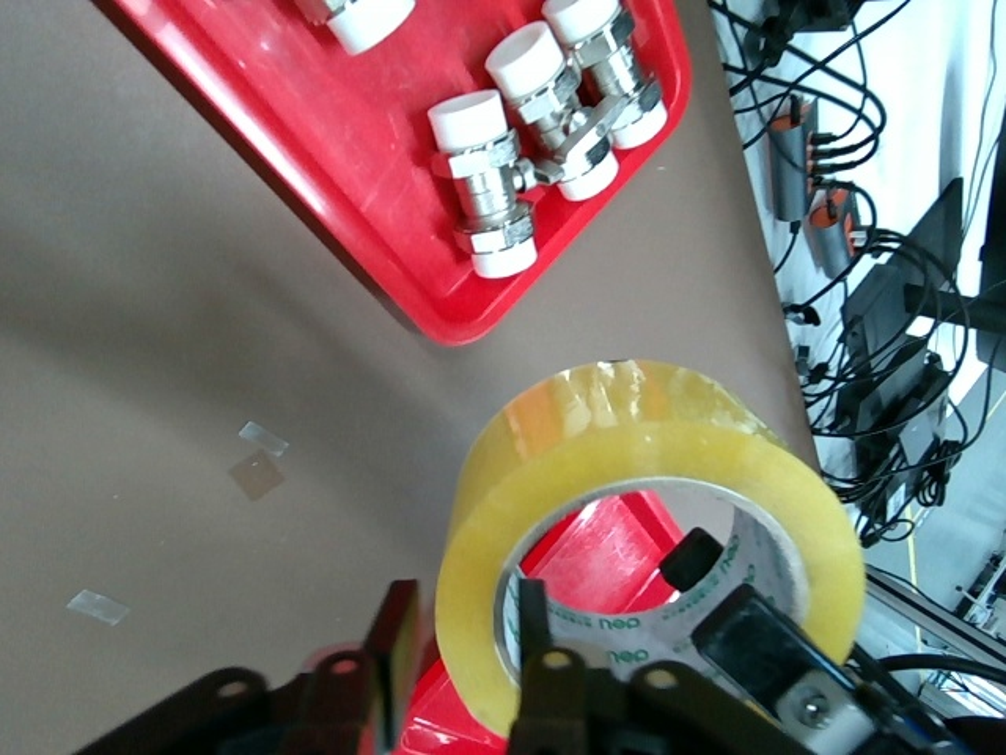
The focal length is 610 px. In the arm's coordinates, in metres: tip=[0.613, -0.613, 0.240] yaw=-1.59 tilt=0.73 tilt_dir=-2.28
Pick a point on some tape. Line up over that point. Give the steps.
Tape: pixel (609, 428)
Going straight down, the gripper lands at: (469, 614)
Error right in the picture ≈ 0.028 m
Error up in the picture ≈ 0.060 m
Picture right, in the arm's axes = (cos(yaw), sin(yaw)) = (cos(-1.59), sin(-1.59)) = (-0.019, -1.000)
Picture up, in the arm's axes = (-sin(yaw), cos(yaw)) = (1.000, -0.019)
Move = error right × picture right + error up × picture up = 0.028 × (-0.019, -1.000) + 0.060 × (1.000, -0.019) = (0.059, -0.029) m
New position = tip + move = (0.613, -0.613) + (0.059, -0.029) = (0.672, -0.642) m
Length of the move = √(0.059² + (-0.029)²) = 0.066 m
Already lined up (within 0.02 m)? 0.066 ≥ 0.02, so no
